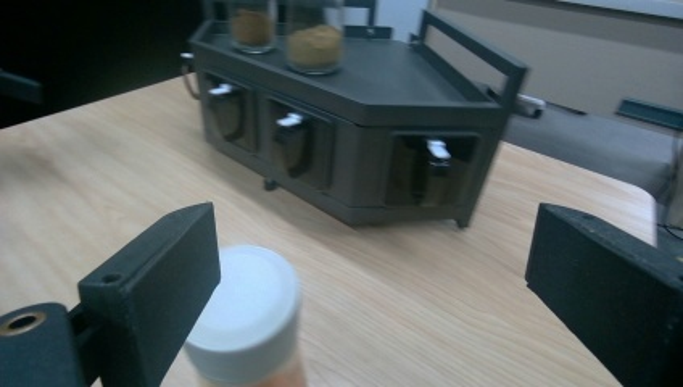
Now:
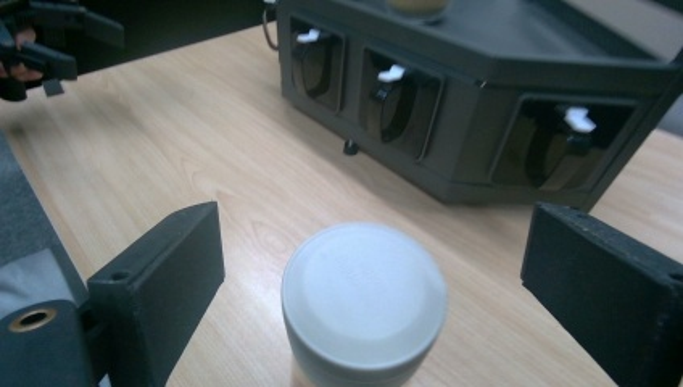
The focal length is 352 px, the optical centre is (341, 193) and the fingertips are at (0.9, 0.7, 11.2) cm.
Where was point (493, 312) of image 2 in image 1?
[394, 315]
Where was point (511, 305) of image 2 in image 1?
[408, 308]
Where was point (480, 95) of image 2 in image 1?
[360, 135]
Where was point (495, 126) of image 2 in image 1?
[377, 158]
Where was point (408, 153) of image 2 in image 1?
[313, 186]
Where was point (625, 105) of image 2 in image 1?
[471, 136]
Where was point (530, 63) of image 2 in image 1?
[393, 108]
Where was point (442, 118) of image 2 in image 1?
[336, 154]
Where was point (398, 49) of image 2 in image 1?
[294, 99]
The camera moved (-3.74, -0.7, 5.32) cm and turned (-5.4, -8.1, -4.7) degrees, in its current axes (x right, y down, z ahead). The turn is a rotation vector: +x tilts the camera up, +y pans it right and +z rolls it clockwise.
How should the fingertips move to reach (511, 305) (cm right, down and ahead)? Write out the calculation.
In image 1: (408, 308)
Lens distortion: small
With the camera's turn undone = (408, 308) rotated by (5.4, 8.1, 4.7) degrees = (450, 283)
Parallax in x = 450 − 511 = -61 px
Pixels from centre = 450 − 341 = 109 px
Depth = (focal length × move right − pixels from centre × move ahead) / parallax = (352 × (-3.74) − 109 × 5.32) / (-61) = (-1316.48 − 579.88) / (-61) = -1896.36 / (-61) = 31.1 cm
Right of the camera ≈ 15.2 cm
Down from the camera ≈ 10.0 cm
Offset = (right, down, depth) − fingertips = (15.2, 10.0, 31.1) − (0.9, 0.7, 11.2) = (14.3, 9.3, 19.9) cm
Would closing now pinch that exact spot? no
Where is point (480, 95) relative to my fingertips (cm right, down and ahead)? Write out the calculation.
In image 1: (360, 135)
Lens distortion: small
With the camera's turn undone = (360, 135) rotated by (5.4, 8.1, 4.7) degrees = (418, 103)
Parallax in x = 418 − 480 = -62 px
Pixels from centre = 418 − 341 = 77 px
Depth = (focal length × move right − pixels from centre × move ahead) / parallax = (352 × (-3.74) − 77 × 5.32) / (-62) = (-1316.48 − 409.64) / (-62) = -1726.12 / (-62) = 27.8 cm
Right of the camera = (x − centre x) × depth / focal length = (480 − 341) × 27.8 / 352 = 11.0 cm
Down from the camera = (y − centre y) × depth / focal length = (95 − 193) × 27.8 / 352 = -7.7 cm
Offset = (right, down, depth) − fingertips = (11.0, -7.7, 27.8) − (0.9, 0.7, 11.2) = (10.1, -8.4, 16.6) cm
Would closing now pinch that exact spot? no
